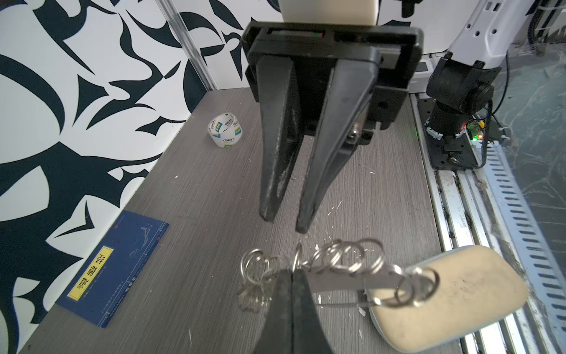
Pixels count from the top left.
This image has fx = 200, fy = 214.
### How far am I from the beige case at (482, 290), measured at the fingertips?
27.9 cm

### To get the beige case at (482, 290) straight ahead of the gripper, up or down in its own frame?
down

